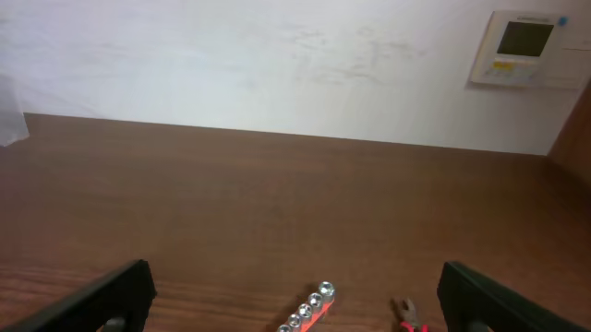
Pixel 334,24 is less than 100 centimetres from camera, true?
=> yes
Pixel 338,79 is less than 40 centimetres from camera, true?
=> no
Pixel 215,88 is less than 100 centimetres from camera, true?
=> yes
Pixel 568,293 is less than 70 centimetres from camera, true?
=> yes
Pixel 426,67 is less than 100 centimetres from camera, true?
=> yes
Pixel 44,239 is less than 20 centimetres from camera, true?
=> no
